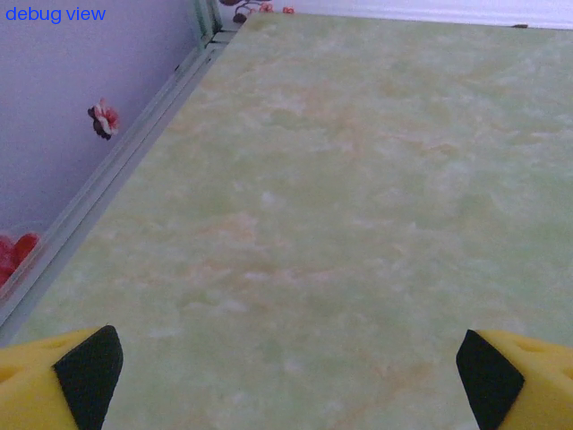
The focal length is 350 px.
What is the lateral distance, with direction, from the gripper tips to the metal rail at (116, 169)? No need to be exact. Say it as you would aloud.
Left one hundred seventy-five millimetres

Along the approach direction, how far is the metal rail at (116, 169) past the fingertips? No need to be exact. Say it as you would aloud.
Two hundred fifty-four millimetres

